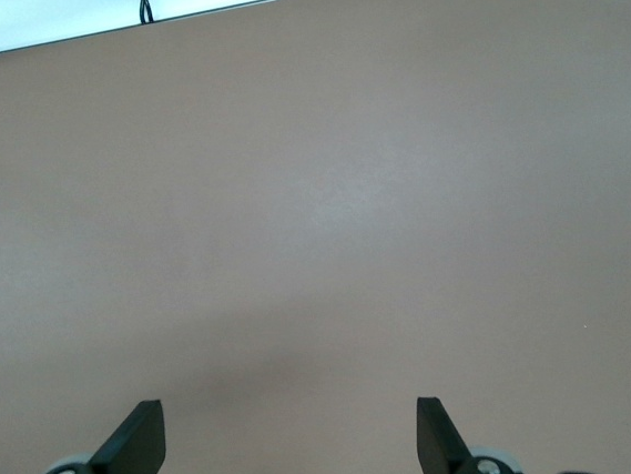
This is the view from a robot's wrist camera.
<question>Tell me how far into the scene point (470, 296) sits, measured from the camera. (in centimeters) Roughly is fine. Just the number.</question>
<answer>64</answer>
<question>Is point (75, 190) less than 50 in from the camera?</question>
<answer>yes</answer>
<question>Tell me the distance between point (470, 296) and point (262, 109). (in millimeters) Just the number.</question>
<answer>421</answer>
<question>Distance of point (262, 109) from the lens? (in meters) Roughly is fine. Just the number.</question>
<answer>0.65</answer>
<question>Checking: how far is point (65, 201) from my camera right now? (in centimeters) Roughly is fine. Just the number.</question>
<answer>64</answer>
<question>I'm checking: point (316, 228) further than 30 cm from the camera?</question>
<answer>yes</answer>
